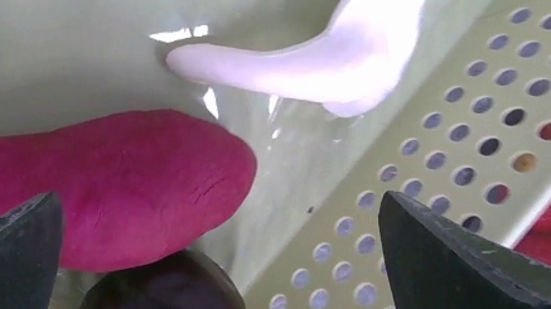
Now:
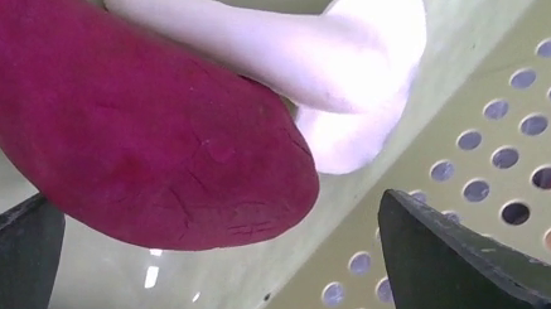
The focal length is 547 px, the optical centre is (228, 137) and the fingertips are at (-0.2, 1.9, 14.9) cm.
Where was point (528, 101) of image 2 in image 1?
[525, 33]
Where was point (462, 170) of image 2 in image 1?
[471, 92]
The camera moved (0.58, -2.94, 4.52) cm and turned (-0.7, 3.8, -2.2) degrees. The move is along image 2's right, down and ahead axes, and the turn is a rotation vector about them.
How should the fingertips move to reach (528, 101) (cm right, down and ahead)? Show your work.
Same point in image 1: (525, 33)
Lens distortion: small
With the camera's turn undone = (525, 33) rotated by (0.7, -3.8, 2.2) degrees = (484, 40)
Disparity in y = 40 - 101 = -61 px
Pixels from centre = 40 - 137 = -97 px
Depth = (focal length * move down - pixels from centre * move ahead) / disparity = (547 * (-2.94) - (-97) * 4.52) / (-61) = (-1608.18 - (-438.44)) / (-61) = -1169.74 / (-61) = 19.2 cm
Right of the camera ≈ 10.7 cm
Down from the camera ≈ -1.3 cm
Offset = (right, down, depth) - fingertips = (10.7, -1.3, 19.2) - (-0.2, 1.9, 14.9) = (10.9, -3.2, 4.3) cm
Between the fingers? no
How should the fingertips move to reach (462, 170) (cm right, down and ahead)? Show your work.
Same point in image 1: (471, 92)
Lens distortion: small
With the camera's turn undone = (471, 92) rotated by (0.7, -3.8, 2.2) degrees = (431, 95)
Disparity in y = 95 - 170 = -75 px
Pixels from centre = 95 - 137 = -42 px
Depth = (focal length * move down - pixels from centre * move ahead) / disparity = (547 * (-2.94) - (-42) * 4.52) / (-75) = (-1608.18 - (-189.84)) / (-75) = -1418.34 / (-75) = 18.9 cm
Right of the camera = (x - centre x) * depth / focal length = (462 - 228) * 18.9 / 547 = 8.1 cm
Down from the camera = (y - centre y) * depth / focal length = (170 - 137) * 18.9 / 547 = 1.1 cm
Offset = (right, down, depth) - fingertips = (8.1, 1.1, 18.9) - (-0.2, 1.9, 14.9) = (8.3, -0.8, 4.0) cm
Between the fingers? no
